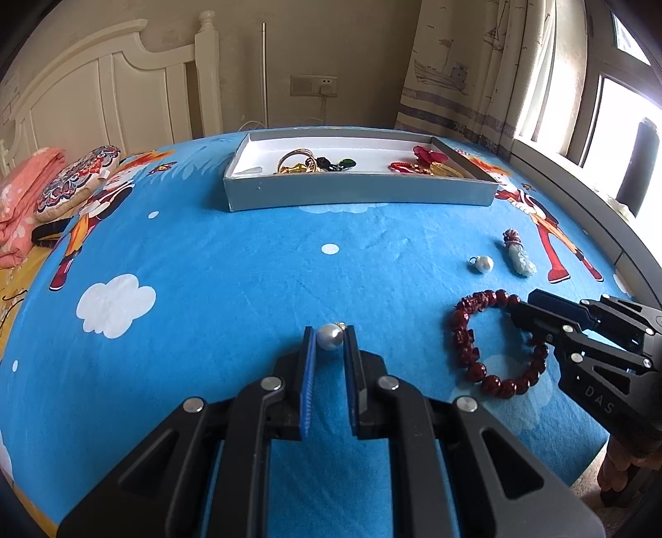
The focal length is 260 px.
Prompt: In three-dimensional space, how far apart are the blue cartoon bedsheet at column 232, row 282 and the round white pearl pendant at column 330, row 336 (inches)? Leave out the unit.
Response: 3.2

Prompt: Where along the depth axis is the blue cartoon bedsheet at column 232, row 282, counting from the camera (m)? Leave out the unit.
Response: 0.161

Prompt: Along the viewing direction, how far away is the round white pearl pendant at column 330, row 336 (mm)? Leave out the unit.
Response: 120

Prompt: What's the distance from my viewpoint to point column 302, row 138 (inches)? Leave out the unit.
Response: 13.0

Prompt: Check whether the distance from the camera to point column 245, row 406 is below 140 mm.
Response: yes

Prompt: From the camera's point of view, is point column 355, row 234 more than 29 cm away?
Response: no

